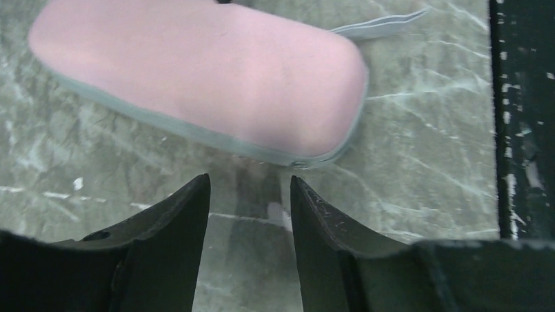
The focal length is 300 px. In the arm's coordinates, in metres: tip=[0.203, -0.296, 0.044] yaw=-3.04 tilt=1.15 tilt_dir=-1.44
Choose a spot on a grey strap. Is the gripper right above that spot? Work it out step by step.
Grey strap: at (385, 25)
Where the gripper would land: (255, 190)
Gap right in the picture ≈ 0.088 m
Gap up in the picture ≈ 0.111 m
Picture right, in the arm's axes = (cos(yaw), sin(yaw)) = (cos(-3.04), sin(-3.04)) = (-0.995, -0.101)
Picture up, in the arm's axes = (-sin(yaw), cos(yaw)) = (0.101, -0.995)
Move = gap right × picture right + gap up × picture up = 0.088 × (-0.995, -0.101) + 0.111 × (0.101, -0.995) = (-0.076, -0.119) m
Target = tip + move = (0.203, -0.296) + (-0.076, -0.119) = (0.127, -0.415) m
Length of the move = √((-0.076)² + (-0.119)²) = 0.141 m
Lined up (within 0.02 m)? 0.141 ≥ 0.02, so no
